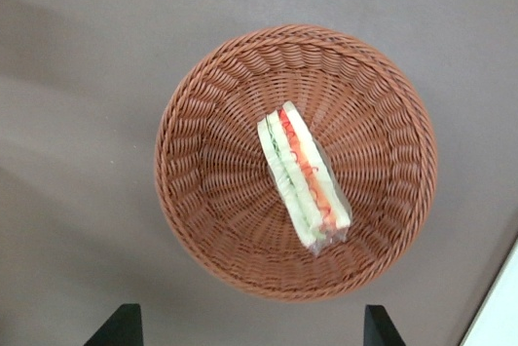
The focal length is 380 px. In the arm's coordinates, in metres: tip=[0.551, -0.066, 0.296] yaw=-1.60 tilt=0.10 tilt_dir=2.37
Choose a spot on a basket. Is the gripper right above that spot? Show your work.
Basket: pixel (217, 165)
Spot straight below the gripper: (283, 196)
Error right in the picture ≈ -0.082 m
Error up in the picture ≈ 0.013 m
Picture right, in the arm's axes = (cos(yaw), sin(yaw)) = (cos(-1.60), sin(-1.60)) = (-0.029, -1.000)
Picture up, in the arm's axes = (-sin(yaw), cos(yaw)) = (1.000, -0.029)
Move = error right × picture right + error up × picture up = -0.082 × (-0.029, -1.000) + 0.013 × (1.000, -0.029) = (0.015, 0.082) m
New position = tip + move = (0.551, -0.066) + (0.015, 0.082) = (0.566, 0.016) m
Length of the move = √(0.015² + 0.082²) = 0.083 m
Lined up (within 0.02 m)? 0.083 ≥ 0.02, so no
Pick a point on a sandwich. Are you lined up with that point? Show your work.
Sandwich: pixel (304, 177)
Spot straight below the gripper: (283, 196)
Error right in the picture ≈ 0.019 m
Error up in the picture ≈ 0.017 m
Picture right, in the arm's axes = (cos(yaw), sin(yaw)) = (cos(-1.60), sin(-1.60)) = (-0.029, -1.000)
Picture up, in the arm's axes = (-sin(yaw), cos(yaw)) = (1.000, -0.029)
Move = error right × picture right + error up × picture up = 0.019 × (-0.029, -1.000) + 0.017 × (1.000, -0.029) = (0.016, -0.019) m
New position = tip + move = (0.551, -0.066) + (0.016, -0.019) = (0.567, -0.085) m
Length of the move = √(0.016² + (-0.019)²) = 0.025 m
Lined up (within 0.02 m)? 0.025 ≥ 0.02, so no
